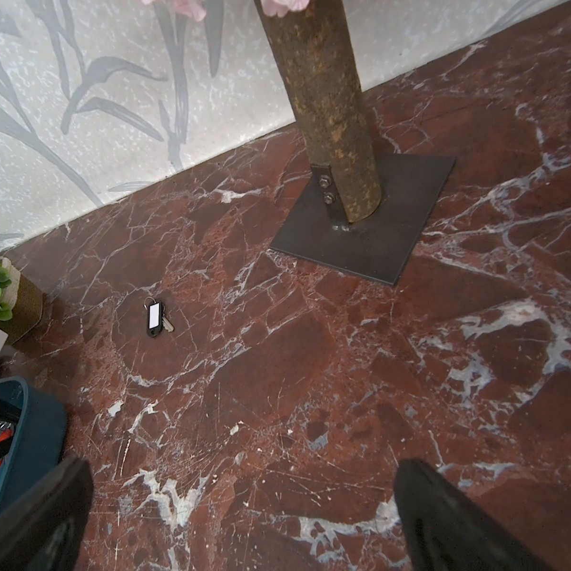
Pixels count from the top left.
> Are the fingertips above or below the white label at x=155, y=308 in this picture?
Below.
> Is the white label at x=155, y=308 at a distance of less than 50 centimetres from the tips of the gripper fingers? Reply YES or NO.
YES.
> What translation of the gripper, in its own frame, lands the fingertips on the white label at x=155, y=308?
11.3 centimetres to the left, 11.6 centimetres down and 29.1 centimetres forward.
